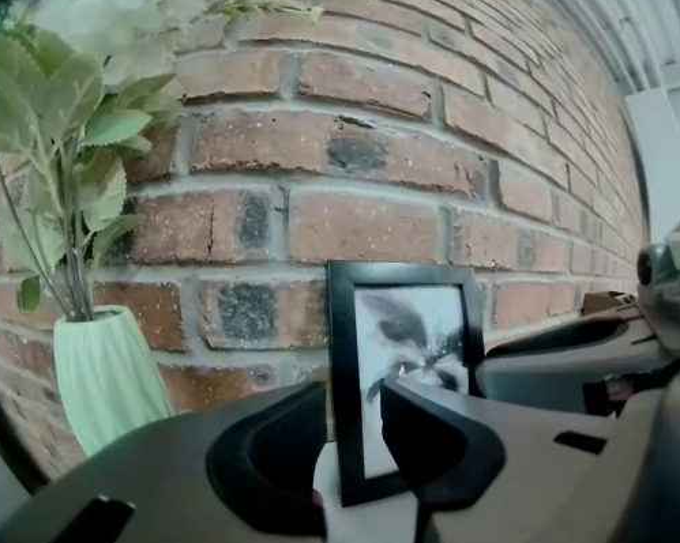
Distance of the spot at pixel column 239, row 114 from camera < 20 centimetres?
A. No B. Yes
=> B
So is the spot at pixel column 179, row 187 further from the camera than 22 centimetres, would you say?
A. No B. Yes
=> A
What's the distance from my viewpoint to the spot at pixel column 201, row 362?
A. 1.2 centimetres B. 2.6 centimetres C. 5.6 centimetres D. 12.0 centimetres
=> D
How far does the spot at pixel column 225, row 159 lie from the point of view of this shot?
A. 4.1 centimetres B. 6.9 centimetres C. 11.5 centimetres
=> C
Find the depth of the spot at pixel column 464, row 387.
A. 11.4 centimetres B. 5.6 centimetres
=> A
depth from camera for the spot at pixel column 209, row 114
A. 5.9 centimetres B. 3.2 centimetres C. 10.9 centimetres D. 1.7 centimetres
=> C
How far is the spot at pixel column 221, row 289 from me, looking through this camera?
A. 12.1 centimetres B. 7.4 centimetres
=> A
I'd like to know the distance between the spot at pixel column 221, row 289 and the spot at pixel column 209, row 114.
A. 11.9 centimetres B. 7.2 centimetres
=> A
